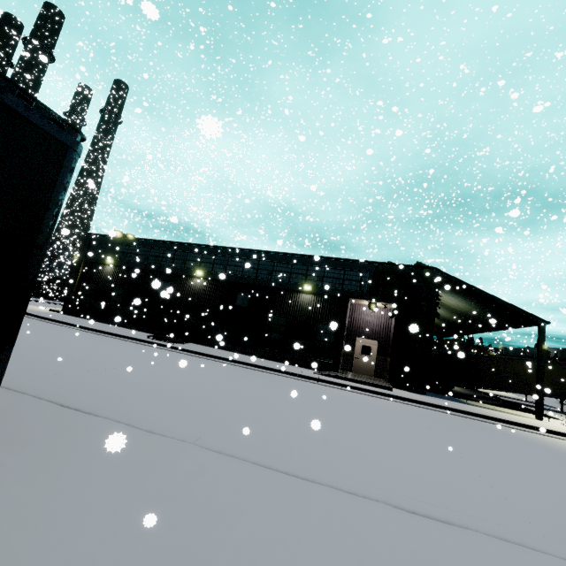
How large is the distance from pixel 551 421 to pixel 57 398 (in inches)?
894

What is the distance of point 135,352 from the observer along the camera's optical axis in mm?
14195

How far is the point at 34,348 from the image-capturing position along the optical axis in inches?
418

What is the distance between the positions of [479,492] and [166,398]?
7.31 metres

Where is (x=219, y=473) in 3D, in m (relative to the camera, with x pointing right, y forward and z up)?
(-0.85, 3.83, -2.58)

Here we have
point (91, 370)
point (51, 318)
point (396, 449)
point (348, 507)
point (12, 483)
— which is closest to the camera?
point (12, 483)

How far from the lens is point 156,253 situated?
24797 mm

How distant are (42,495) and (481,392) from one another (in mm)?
36433

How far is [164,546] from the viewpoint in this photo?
2473mm

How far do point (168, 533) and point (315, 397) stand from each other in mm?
9430

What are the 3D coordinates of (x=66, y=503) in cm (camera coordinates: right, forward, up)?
(-211, 277, -216)

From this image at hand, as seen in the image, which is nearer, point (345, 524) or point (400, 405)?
point (345, 524)

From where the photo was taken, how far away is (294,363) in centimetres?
1942

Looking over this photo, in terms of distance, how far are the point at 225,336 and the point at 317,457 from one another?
16392 millimetres

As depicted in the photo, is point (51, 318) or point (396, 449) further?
point (51, 318)

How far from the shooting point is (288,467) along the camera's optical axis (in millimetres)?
4285

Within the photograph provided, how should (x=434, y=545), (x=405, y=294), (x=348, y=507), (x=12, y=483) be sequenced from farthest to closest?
(x=405, y=294) > (x=348, y=507) > (x=434, y=545) > (x=12, y=483)

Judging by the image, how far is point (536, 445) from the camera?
1043 centimetres

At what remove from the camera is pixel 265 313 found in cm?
2075

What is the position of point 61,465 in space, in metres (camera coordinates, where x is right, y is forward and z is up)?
(-2.61, 3.33, -2.15)

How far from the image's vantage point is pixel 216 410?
7355 mm

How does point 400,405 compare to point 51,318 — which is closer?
point 400,405

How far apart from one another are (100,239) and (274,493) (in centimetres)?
2961
